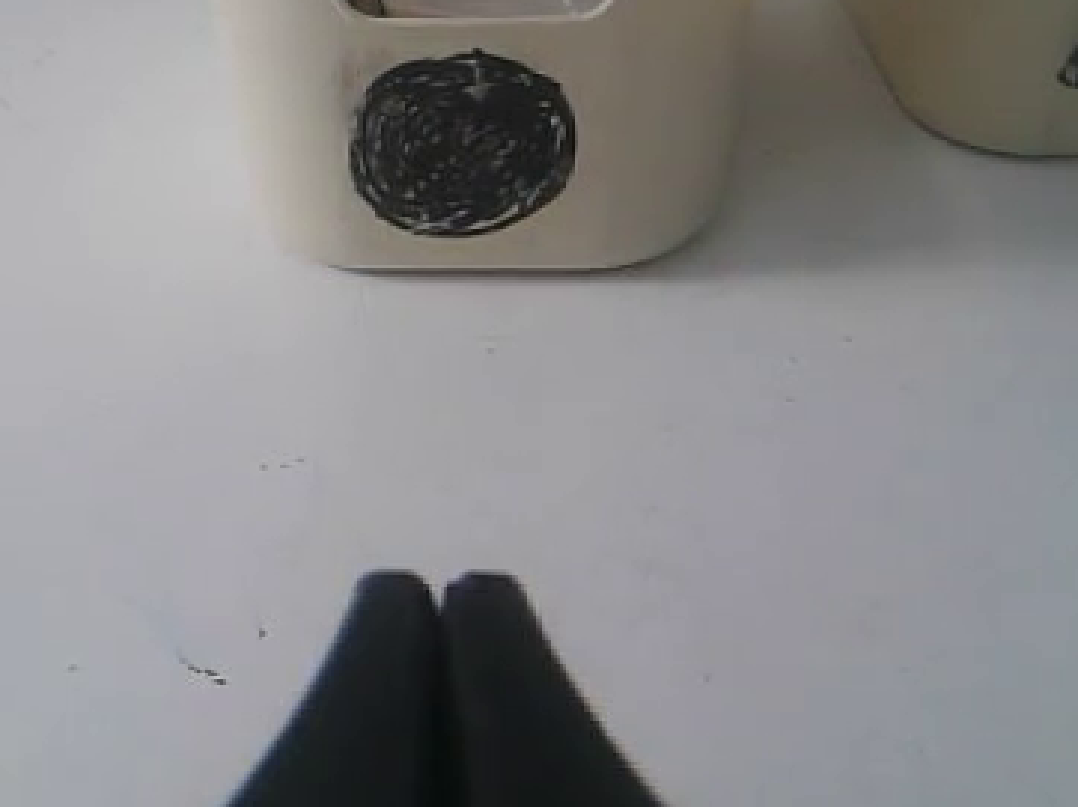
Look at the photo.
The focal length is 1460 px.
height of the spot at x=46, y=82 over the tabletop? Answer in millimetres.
0mm
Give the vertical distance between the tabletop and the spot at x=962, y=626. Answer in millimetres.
0mm
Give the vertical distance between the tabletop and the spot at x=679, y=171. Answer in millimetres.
34mm
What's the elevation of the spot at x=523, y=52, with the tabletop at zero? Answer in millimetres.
83mm
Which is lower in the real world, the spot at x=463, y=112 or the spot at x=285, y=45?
the spot at x=463, y=112
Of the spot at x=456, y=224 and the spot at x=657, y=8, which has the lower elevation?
the spot at x=456, y=224
